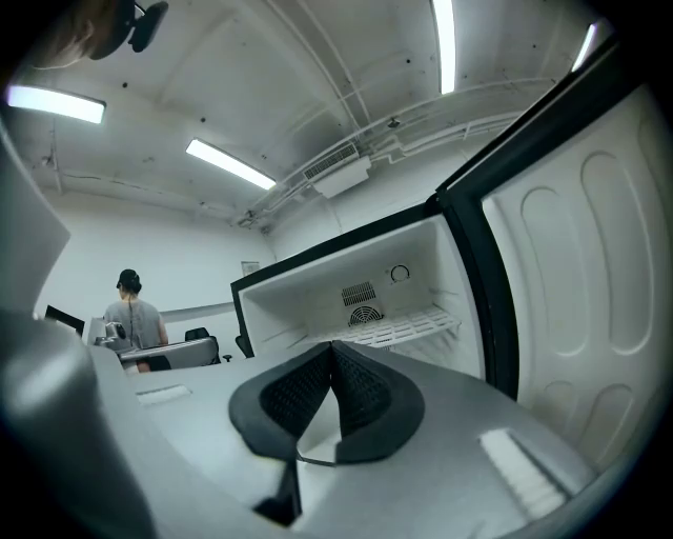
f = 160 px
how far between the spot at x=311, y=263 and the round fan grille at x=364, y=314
Just about 0.23 m.
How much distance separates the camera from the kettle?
I can't answer that: there isn't a kettle in the photo.
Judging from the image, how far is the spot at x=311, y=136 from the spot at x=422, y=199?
They're about 2.00 m apart.
